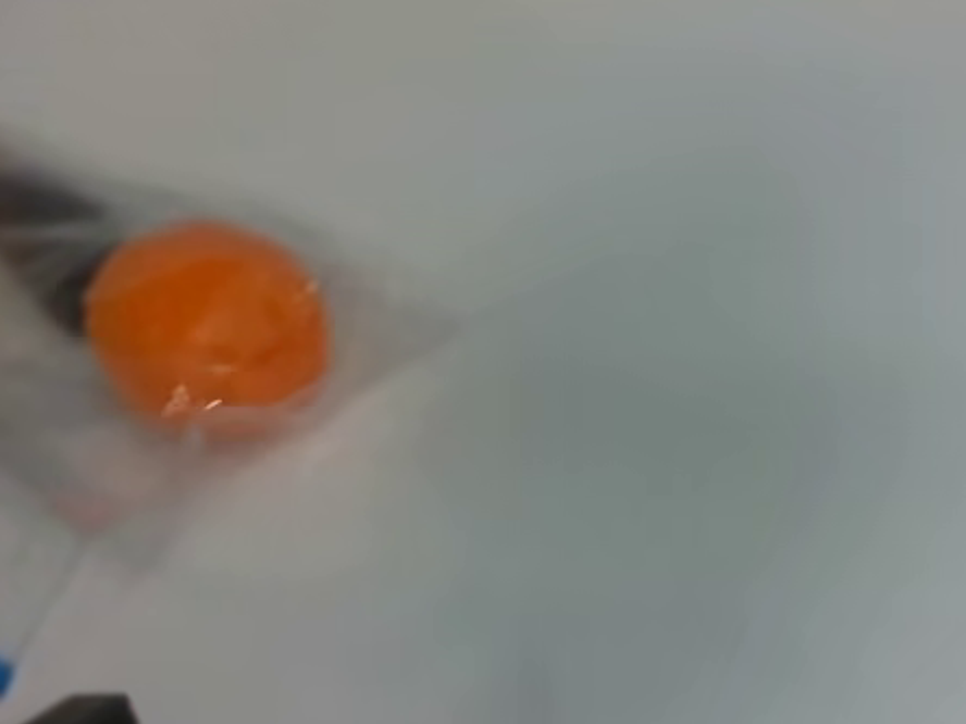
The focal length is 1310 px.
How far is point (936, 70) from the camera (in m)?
0.536
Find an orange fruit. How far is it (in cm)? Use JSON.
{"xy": [207, 325], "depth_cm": 43.0}
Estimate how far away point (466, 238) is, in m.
0.517
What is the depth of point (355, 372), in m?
0.489
